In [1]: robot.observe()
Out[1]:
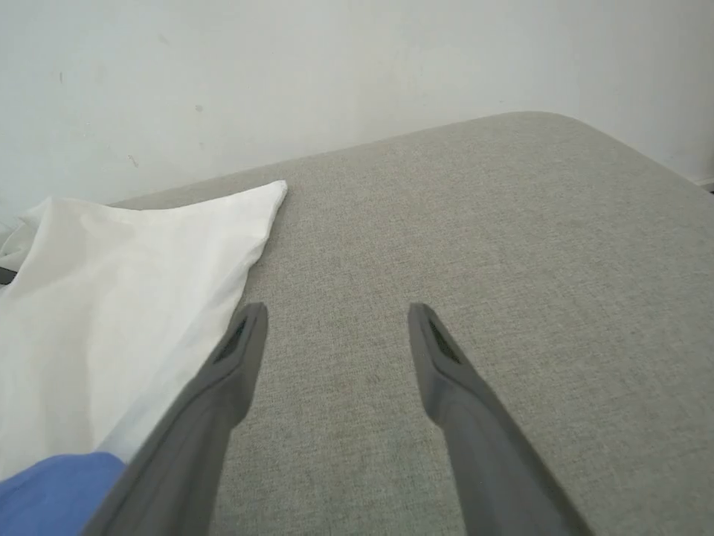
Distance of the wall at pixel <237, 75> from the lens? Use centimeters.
Its depth is about 47.2 centimeters.
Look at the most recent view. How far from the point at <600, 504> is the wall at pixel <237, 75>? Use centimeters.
Estimated: 53.9 centimeters.
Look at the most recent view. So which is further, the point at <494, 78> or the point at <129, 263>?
The point at <494, 78> is deeper.
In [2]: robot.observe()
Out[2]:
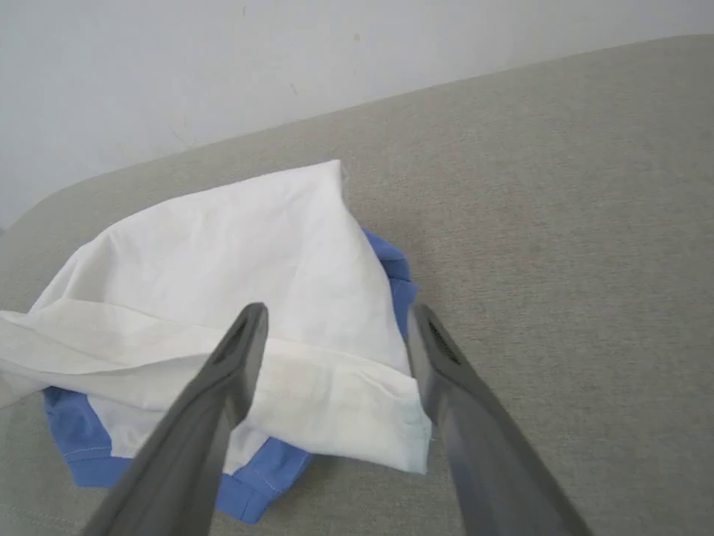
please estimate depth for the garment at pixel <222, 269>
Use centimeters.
Somewhere near 21.9 centimeters.
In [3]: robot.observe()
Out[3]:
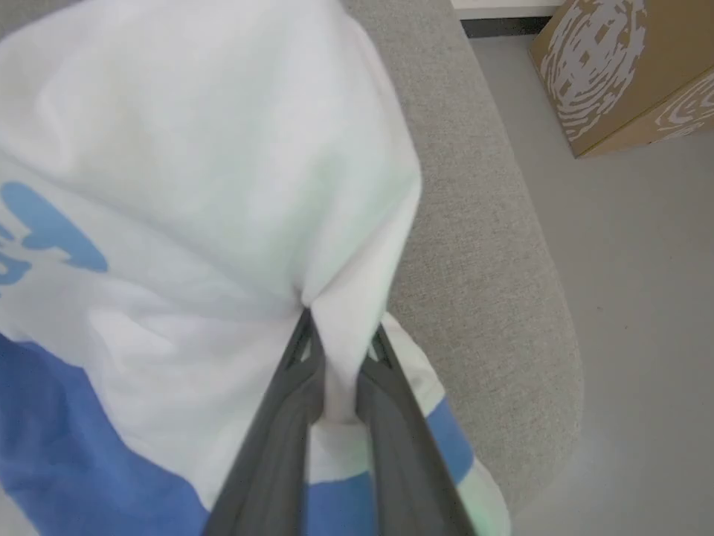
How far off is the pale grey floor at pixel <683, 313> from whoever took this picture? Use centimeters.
The camera is 65.9 centimeters from the pale grey floor at pixel <683, 313>.
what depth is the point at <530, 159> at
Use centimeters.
I'd estimate 65.6 centimeters.
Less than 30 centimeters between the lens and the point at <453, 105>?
yep
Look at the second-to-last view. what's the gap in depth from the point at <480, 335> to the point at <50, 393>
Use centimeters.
5.4 centimeters behind.
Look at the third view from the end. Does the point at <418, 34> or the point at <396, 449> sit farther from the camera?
It would be the point at <418, 34>.
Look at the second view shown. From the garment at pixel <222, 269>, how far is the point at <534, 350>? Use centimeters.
Somewhere around 18.2 centimeters.
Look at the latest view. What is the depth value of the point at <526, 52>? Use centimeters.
Its depth is about 70.9 centimeters.
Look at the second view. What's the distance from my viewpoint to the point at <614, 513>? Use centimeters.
15.8 centimeters, roughly.
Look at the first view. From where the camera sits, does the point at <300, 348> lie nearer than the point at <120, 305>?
yep
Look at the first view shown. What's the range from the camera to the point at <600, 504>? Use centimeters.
It's 14.0 centimeters away.
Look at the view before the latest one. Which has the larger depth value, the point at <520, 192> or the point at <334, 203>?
The point at <520, 192> is the more distant one.
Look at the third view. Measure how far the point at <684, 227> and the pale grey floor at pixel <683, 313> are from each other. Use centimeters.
~16.0 centimeters
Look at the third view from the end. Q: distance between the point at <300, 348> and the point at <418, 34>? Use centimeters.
I'd say 45.7 centimeters.
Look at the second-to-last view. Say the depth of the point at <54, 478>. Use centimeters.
24.2 centimeters from the camera.
